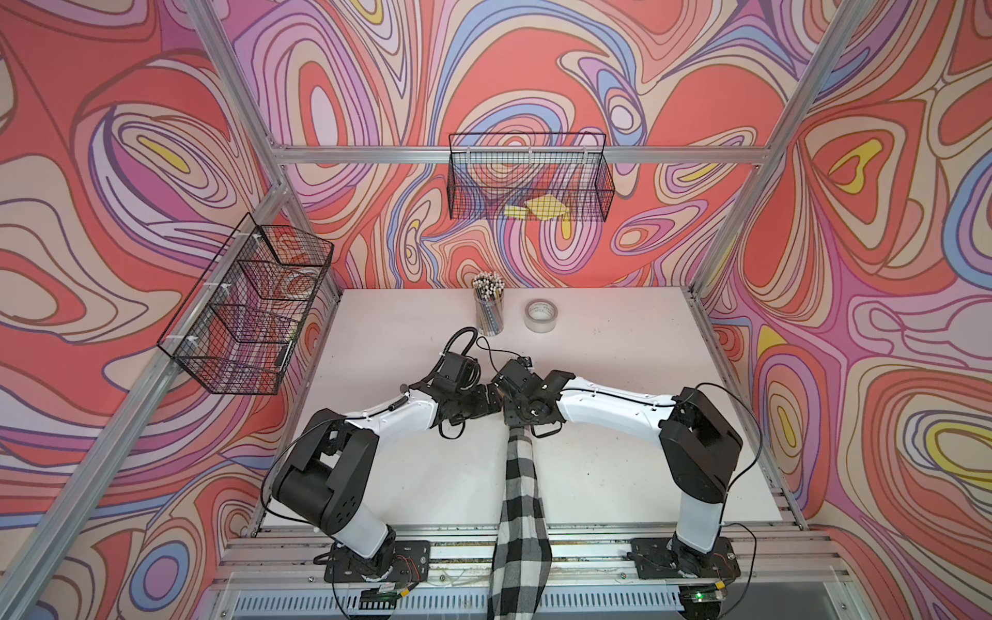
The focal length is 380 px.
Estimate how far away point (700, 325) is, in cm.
116.8
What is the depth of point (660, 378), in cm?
103.1
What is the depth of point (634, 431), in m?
0.537
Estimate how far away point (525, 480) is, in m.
0.800
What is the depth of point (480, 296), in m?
0.999
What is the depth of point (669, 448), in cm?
47.5
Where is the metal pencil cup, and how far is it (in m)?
(488, 286), 0.985 m
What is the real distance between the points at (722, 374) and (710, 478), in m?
0.688
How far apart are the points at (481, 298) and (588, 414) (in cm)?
50.5
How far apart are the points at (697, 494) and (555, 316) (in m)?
0.669
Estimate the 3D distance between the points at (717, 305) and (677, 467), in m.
0.855
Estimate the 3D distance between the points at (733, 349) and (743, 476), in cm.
68.6
